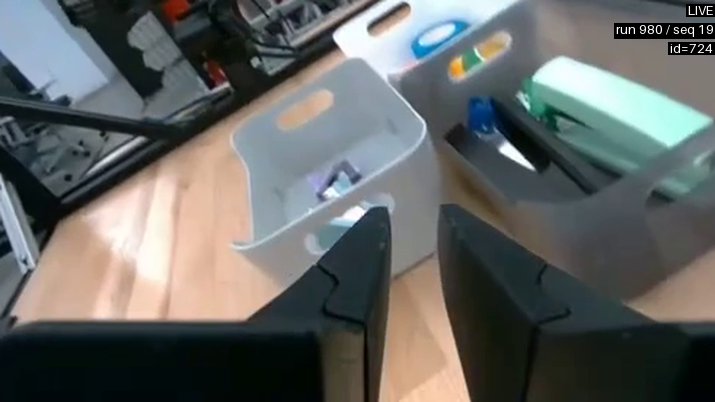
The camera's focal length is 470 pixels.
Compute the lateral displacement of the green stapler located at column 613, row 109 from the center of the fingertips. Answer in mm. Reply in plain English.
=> Relative to the jaws, the side-to-side position of the green stapler located at column 613, row 109 is 126 mm to the right.
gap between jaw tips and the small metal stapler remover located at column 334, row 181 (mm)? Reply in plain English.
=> The small metal stapler remover located at column 334, row 181 sits 325 mm from the gripper's fingertips.
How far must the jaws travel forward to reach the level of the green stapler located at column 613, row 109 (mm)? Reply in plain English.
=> Along where the gripper points, the separation between its tips and the green stapler located at column 613, row 109 is 155 mm.
